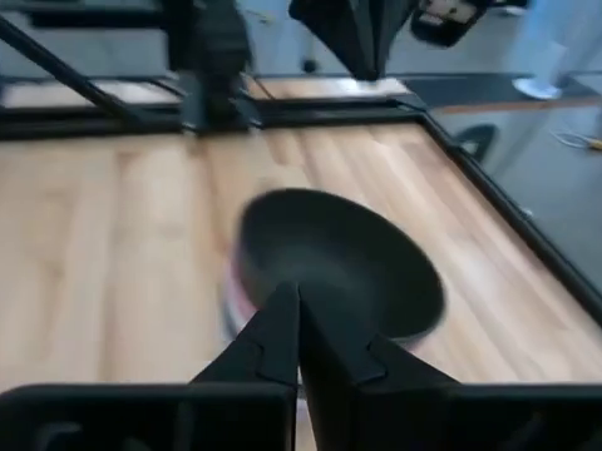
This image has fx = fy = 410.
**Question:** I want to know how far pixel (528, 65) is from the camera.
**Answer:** 3.53 m

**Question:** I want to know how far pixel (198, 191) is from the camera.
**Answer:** 0.54 m

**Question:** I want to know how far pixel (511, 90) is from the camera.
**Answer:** 3.17 m

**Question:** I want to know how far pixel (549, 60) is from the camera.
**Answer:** 3.50 m

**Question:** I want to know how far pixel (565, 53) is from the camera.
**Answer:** 3.58 m

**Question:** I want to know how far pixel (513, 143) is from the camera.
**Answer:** 2.60 m

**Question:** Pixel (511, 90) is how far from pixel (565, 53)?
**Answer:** 0.87 m

